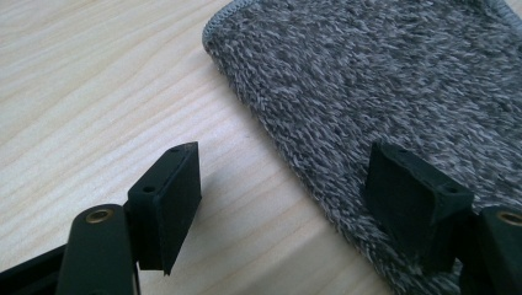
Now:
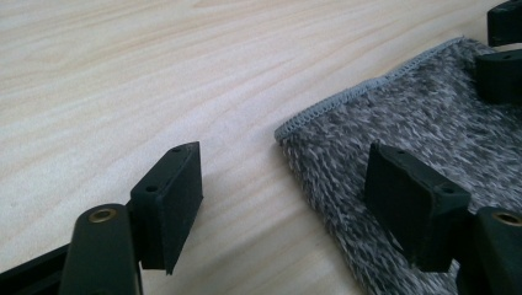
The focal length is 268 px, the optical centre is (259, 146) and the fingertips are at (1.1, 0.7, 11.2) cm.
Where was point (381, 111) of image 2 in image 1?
[302, 13]
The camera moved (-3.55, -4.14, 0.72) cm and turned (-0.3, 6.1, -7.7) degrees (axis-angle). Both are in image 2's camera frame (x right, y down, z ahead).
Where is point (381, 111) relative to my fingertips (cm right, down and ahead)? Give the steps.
In image 1: (302, 13)
Lens distortion: small
Corrected for the turn = (302, 13) rotated by (0.3, -6.1, 7.7) degrees = (291, 18)
Shift in y = 18 - 111 = -93 px
Pixels from centre = 18 - 146 = -128 px
Depth = (focal length * move down - pixels from centre * move ahead) / shift = (268 * (-4.14) - (-128) * 0.72) / (-93) = (-1109.52 - (-92.16)) / (-93) = -1017.36 / (-93) = 10.9 cm
Right of the camera = (x - centre x) * depth / focal length = (381 - 259) * 10.9 / 268 = 5.0 cm
Down from the camera = (y - centre y) * depth / focal length = (111 - 146) * 10.9 / 268 = -1.4 cm
From the fingertips = (right, down, depth) - fingertips = (5.0, -1.4, 10.9) - (1.1, 0.7, 11.2) = (3.9, -2.1, -0.3) cm
Between the fingers? no
